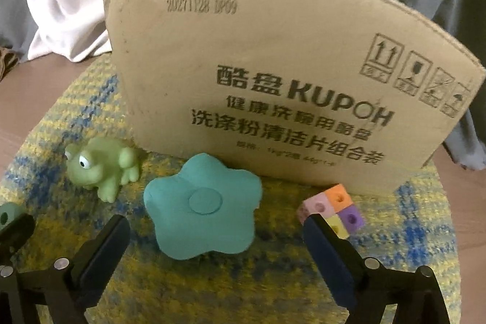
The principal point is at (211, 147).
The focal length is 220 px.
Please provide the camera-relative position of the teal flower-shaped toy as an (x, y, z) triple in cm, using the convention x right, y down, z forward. [-0.7, 3.1, 13.7]
